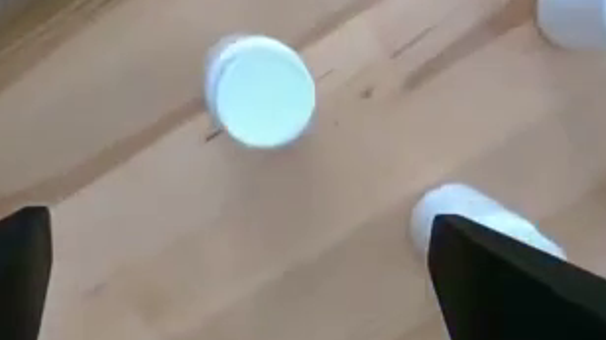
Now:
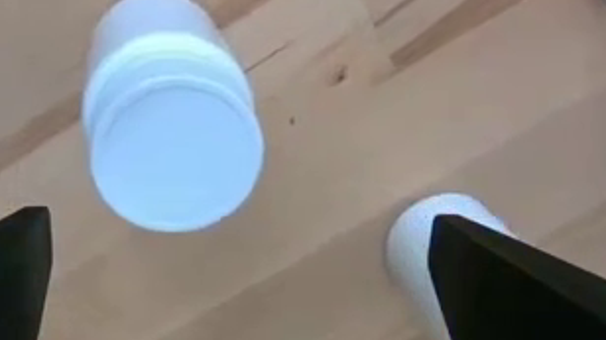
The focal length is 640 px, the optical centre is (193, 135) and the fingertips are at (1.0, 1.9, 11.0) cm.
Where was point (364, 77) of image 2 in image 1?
[385, 95]
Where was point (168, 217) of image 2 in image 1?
[261, 134]
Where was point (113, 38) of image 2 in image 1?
[221, 48]
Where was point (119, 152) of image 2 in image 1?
[233, 92]
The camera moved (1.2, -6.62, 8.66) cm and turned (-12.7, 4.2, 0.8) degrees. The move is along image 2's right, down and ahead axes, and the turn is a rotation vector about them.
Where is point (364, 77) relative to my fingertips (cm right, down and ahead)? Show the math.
Match in image 1: (385, 95)
Lens distortion: small
Corrected for the turn = (385, 95) rotated by (12.7, -4.2, -0.8) degrees = (340, -52)
Shift in y = -52 - 77 = -129 px
Pixels from centre = -52 - 135 = -187 px
Depth = (focal length * move down - pixels from centre * move ahead) / shift = (640 * (-6.62) - (-187) * 8.66) / (-129) = (-4236.8 - (-1619.42)) / (-129) = -2617.38 / (-129) = 20.3 cm
Right of the camera = (x - centre x) * depth / focal length = (364 - 193) * 20.3 / 640 = 5.4 cm
Down from the camera = (y - centre y) * depth / focal length = (77 - 135) * 20.3 / 640 = -1.8 cm
Offset = (right, down, depth) - fingertips = (5.4, -1.8, 20.3) - (1.0, 1.9, 11.0) = (4.4, -3.7, 9.3) cm
Between the fingers? no
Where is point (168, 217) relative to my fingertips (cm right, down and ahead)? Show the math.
Match in image 1: (261, 134)
Lens distortion: small
Corrected for the turn = (261, 134) rotated by (12.7, -4.2, -0.8) degrees = (214, -11)
Shift in y = -11 - 217 = -228 px
Pixels from centre = -11 - 135 = -146 px
Depth = (focal length * move down - pixels from centre * move ahead) / shift = (640 * (-6.62) - (-146) * 8.66) / (-228) = (-4236.8 - (-1264.36)) / (-228) = -2972.44 / (-228) = 13.0 cm
Right of the camera = (x - centre x) * depth / focal length = (168 - 193) * 13.0 / 640 = -0.5 cm
Down from the camera = (y - centre y) * depth / focal length = (217 - 135) * 13.0 / 640 = 1.7 cm
Offset = (right, down, depth) - fingertips = (-0.5, 1.7, 13.0) - (1.0, 1.9, 11.0) = (-1.5, -0.2, 2.0) cm
Between the fingers? no
